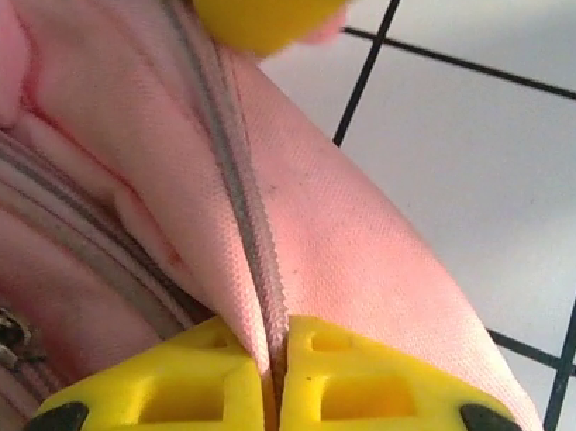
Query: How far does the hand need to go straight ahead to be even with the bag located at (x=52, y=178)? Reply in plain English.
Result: Along the gripper's pointing direction, the bag located at (x=52, y=178) lies ahead of the fingertips by 0.044 m.
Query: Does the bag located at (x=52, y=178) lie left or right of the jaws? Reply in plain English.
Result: Compared with the jaws, the bag located at (x=52, y=178) is off to the left.
